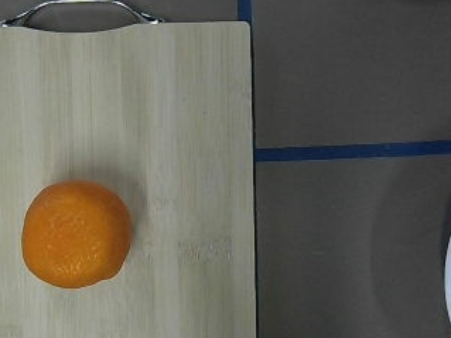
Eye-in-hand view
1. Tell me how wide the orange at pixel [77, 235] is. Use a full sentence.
A grasp on the orange at pixel [77, 235] requires a jaw opening of about 7.2 centimeters.
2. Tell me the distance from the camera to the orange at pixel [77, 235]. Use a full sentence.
The range from the camera to the orange at pixel [77, 235] is 41.2 centimeters.
